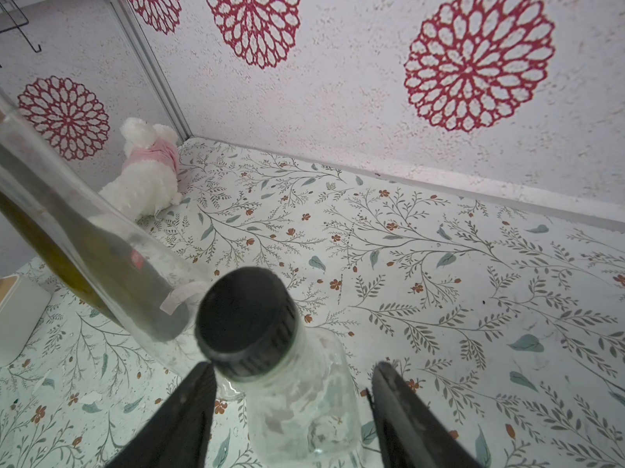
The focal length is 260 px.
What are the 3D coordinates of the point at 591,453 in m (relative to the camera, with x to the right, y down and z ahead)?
(0.241, 0.178, 0.252)

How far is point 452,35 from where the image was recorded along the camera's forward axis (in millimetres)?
368

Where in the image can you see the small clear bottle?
(303,405)

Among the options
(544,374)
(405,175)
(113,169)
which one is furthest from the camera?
(113,169)

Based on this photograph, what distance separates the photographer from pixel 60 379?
35.5 cm

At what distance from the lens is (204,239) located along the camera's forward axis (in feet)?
1.608

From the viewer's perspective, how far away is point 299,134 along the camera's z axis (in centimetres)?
60.9

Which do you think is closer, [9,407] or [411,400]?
[411,400]

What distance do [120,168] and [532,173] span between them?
3.002 feet

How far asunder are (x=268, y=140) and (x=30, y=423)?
2.076 ft

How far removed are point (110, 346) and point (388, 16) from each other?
24.27 inches

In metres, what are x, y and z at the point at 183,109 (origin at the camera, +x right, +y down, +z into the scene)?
(-0.396, -0.353, 0.762)

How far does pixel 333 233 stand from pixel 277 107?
0.322 meters

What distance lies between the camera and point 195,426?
78mm

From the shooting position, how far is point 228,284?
81mm

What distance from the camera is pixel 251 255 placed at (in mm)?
447

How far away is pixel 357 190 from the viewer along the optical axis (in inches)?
20.08
